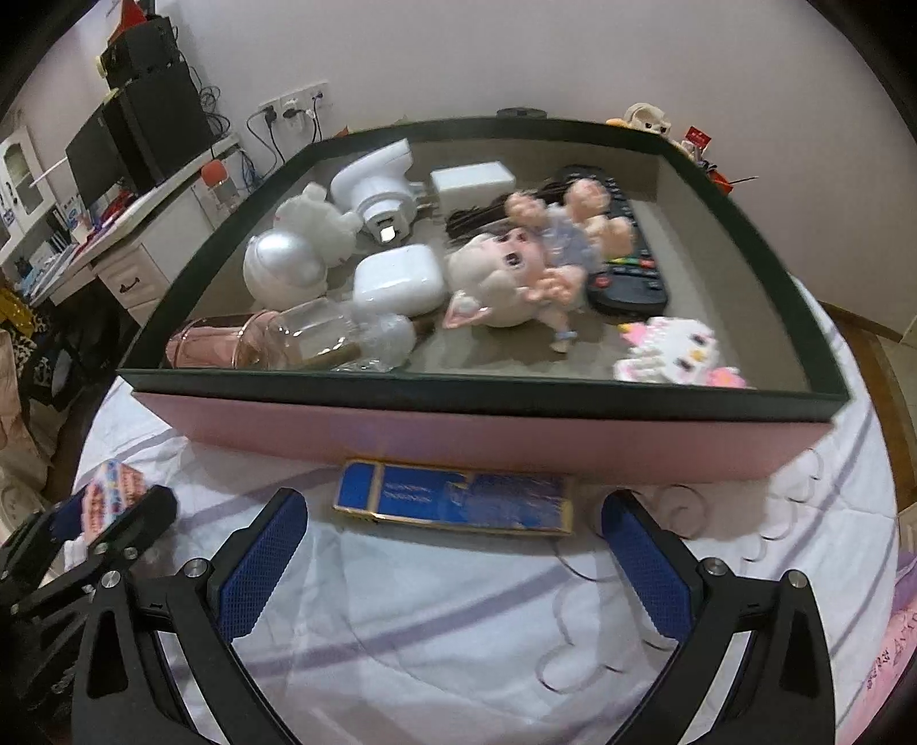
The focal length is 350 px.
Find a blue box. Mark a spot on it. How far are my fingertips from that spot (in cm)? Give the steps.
Where the fingertips would meet: at (454, 490), depth ≈ 12.9 cm
Blue box: at (453, 497), depth ≈ 10.9 cm
Forward = object depth - fingertip depth = 10.9 - 12.9 = -2.0 cm
Right of the fingertips ≈ -0.1 cm
Down from the fingertips ≈ -0.3 cm
Distance = sqrt(forward^2 + right^2 + down^2) = sqrt((-2.0)^2 + (-0.1)^2 + (-0.3)^2) = 2.0 cm
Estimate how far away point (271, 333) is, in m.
0.107
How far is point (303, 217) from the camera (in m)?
0.158
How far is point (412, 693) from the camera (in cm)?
8.4
